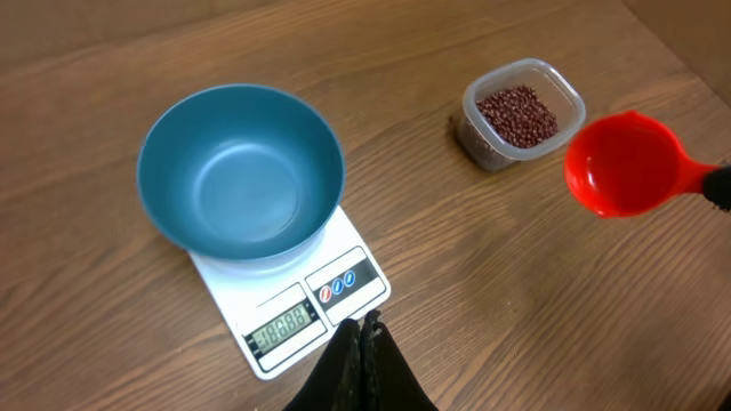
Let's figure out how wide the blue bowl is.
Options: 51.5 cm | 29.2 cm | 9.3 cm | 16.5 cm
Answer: 16.5 cm
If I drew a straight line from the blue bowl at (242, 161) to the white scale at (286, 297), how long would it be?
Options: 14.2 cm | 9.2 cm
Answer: 14.2 cm
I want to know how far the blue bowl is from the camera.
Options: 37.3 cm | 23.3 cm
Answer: 37.3 cm
